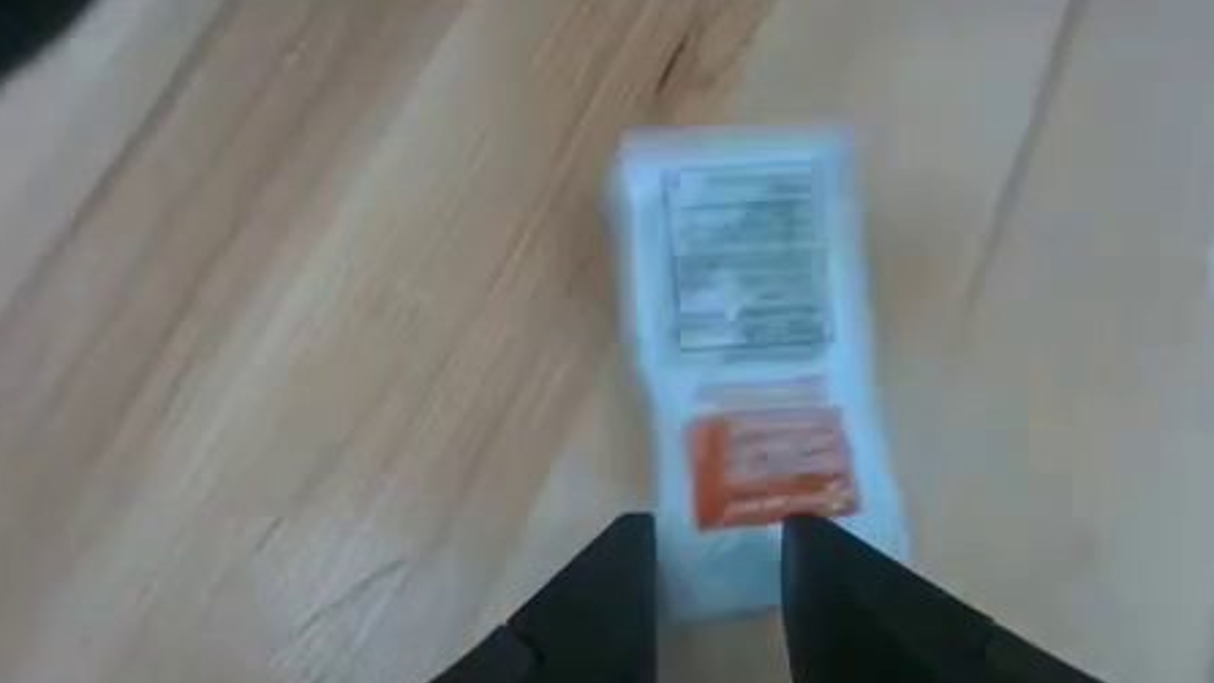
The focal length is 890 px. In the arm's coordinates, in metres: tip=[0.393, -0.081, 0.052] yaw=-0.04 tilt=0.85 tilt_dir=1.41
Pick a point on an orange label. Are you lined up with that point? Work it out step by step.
Orange label: pixel (771, 466)
Where the gripper would land, going straight down: (722, 562)
Error right in the picture ~ 0.007 m
Error up in the picture ~ 0.012 m
Picture right, in the arm's axes = (cos(yaw), sin(yaw)) = (cos(-0.04), sin(-0.04)) = (0.999, -0.040)
Picture up, in the arm's axes = (-sin(yaw), cos(yaw)) = (0.040, 0.999)
Move = error right * picture right + error up * picture up = 0.007 * (0.999, -0.040) + 0.012 * (0.040, 0.999) = (0.007, 0.012) m
Goal = tip + move = (0.393, -0.081) + (0.007, 0.012) = (0.400, -0.069) m
Distance to move = sqrt(0.007**2 + 0.012**2) = 0.014 m
Lined up (within 0.02 m)? 0.014 < 0.02, so yes
